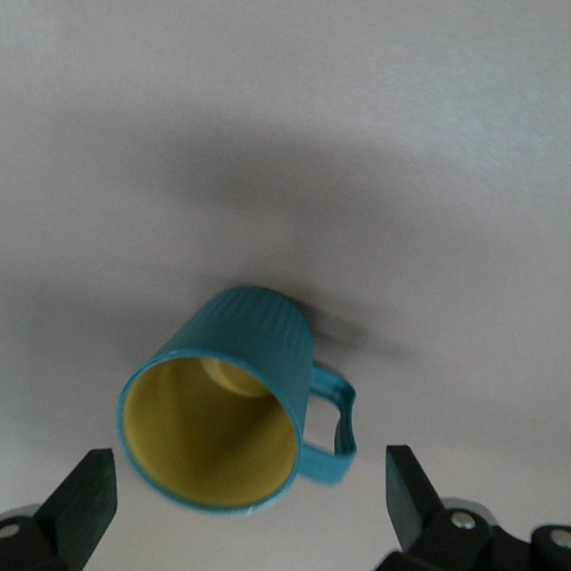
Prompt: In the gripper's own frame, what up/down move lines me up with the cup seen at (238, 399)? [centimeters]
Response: Down: 2.5 centimeters.

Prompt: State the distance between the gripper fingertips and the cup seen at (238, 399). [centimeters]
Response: About 12.8 centimeters.

